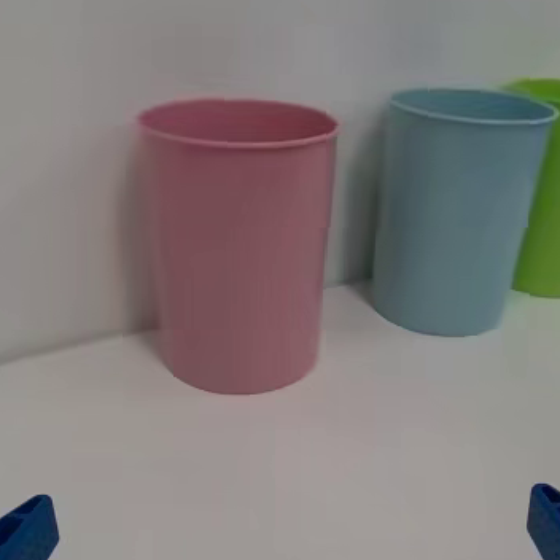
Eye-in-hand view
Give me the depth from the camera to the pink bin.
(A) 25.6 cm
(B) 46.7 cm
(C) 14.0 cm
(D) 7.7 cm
B
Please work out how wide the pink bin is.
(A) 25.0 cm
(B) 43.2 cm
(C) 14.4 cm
C
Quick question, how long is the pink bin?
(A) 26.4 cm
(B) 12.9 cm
A
